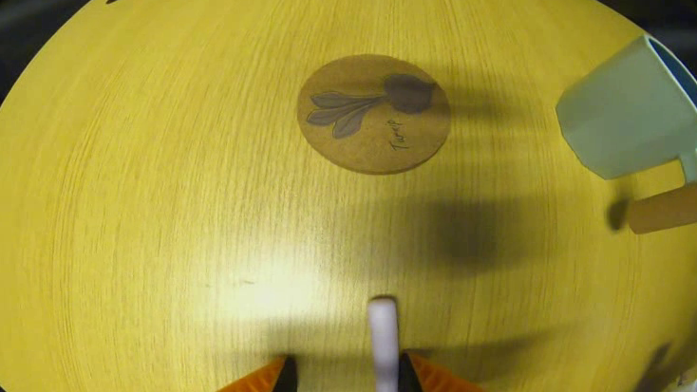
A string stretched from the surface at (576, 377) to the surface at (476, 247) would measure 148 mm.
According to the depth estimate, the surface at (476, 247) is 156 mm from the camera.
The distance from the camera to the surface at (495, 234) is 158 mm.
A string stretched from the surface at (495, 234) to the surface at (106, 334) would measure 257 mm.
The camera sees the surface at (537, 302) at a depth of 149 mm.
